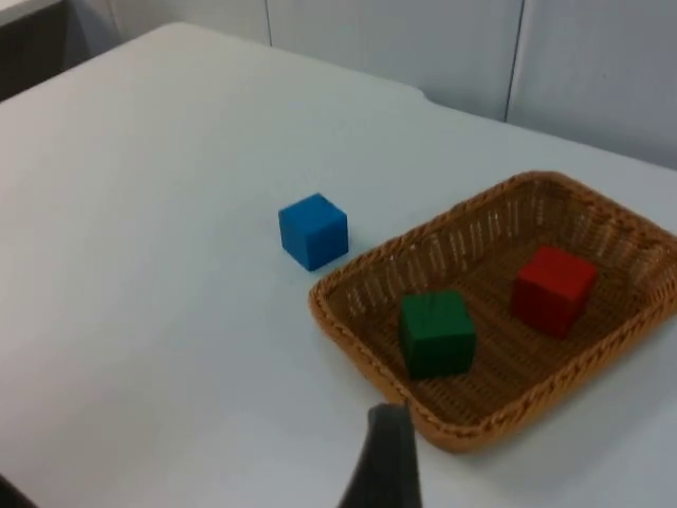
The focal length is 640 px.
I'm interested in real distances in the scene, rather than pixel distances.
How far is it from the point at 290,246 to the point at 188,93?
1.305 feet

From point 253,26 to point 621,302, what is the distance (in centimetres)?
72.8

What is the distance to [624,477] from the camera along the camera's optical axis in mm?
462

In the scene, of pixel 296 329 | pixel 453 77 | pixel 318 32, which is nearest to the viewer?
pixel 296 329

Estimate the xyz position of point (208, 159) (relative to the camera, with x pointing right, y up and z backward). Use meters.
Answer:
(-0.158, 0.139, -0.795)

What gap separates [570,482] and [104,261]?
0.477 m

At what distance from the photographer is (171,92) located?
92.8 cm

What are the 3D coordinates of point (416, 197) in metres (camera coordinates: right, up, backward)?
(0.088, 0.083, -0.720)

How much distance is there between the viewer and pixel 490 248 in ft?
2.043

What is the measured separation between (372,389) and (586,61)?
48.4cm

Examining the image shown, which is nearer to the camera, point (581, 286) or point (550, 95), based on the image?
point (581, 286)

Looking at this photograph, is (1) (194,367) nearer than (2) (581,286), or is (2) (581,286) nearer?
(2) (581,286)

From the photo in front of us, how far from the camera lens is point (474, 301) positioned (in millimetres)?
582

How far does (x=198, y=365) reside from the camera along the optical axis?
0.555 metres

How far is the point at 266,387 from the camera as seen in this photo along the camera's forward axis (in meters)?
0.535

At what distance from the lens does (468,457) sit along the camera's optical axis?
0.479m

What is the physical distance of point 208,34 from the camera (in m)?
1.074

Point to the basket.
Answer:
(349, 318)
